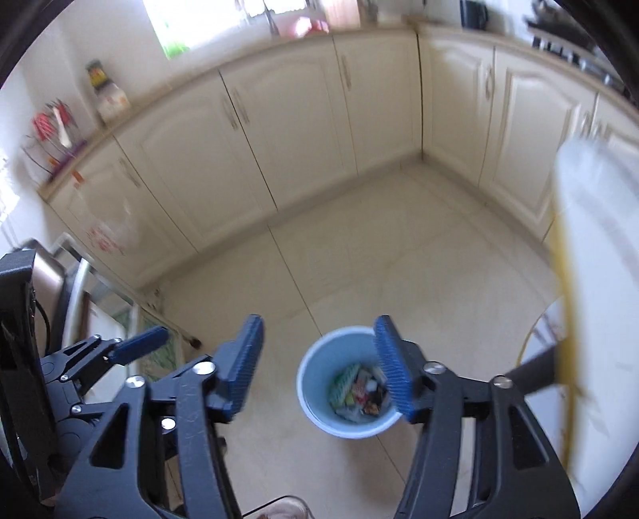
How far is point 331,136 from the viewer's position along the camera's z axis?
961mm

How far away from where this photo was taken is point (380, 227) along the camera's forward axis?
3.409 ft

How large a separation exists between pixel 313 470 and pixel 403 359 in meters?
0.735

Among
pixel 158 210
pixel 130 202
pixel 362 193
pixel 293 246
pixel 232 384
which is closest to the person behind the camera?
pixel 232 384

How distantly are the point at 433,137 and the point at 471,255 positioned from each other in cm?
64.0

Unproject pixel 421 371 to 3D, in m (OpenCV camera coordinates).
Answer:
(0.036, 0.039, 0.073)

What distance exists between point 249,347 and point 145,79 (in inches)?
52.05

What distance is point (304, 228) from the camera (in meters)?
1.130

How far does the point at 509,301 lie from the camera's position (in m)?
0.688

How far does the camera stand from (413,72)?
844mm

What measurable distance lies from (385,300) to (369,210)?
1.534 feet

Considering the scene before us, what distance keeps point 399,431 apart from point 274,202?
101.3cm

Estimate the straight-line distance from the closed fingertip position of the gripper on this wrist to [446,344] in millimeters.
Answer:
723

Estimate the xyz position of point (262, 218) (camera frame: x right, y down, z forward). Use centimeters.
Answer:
(-24.8, -18.0, 112.2)

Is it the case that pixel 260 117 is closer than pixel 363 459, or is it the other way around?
pixel 363 459

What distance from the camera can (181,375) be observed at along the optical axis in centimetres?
6.8

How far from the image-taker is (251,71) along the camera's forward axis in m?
0.647

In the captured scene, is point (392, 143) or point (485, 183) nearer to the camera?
point (485, 183)

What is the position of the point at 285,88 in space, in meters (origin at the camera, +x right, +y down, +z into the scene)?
(-0.111, -0.610, 0.740)

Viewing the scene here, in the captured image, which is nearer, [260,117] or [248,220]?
[260,117]

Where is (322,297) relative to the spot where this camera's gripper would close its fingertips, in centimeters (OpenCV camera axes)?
(1.9, 10.8, 76.1)

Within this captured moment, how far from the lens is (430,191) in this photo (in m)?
1.120

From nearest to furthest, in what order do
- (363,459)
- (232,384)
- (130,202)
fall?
(232,384) → (363,459) → (130,202)

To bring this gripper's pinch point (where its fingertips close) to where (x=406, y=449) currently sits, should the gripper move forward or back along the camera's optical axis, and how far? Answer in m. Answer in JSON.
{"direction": "forward", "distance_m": 0.386}

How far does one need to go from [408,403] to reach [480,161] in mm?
1151

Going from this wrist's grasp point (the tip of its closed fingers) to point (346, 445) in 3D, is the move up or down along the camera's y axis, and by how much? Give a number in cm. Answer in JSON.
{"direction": "down", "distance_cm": 50.7}

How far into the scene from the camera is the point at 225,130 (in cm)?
76.3
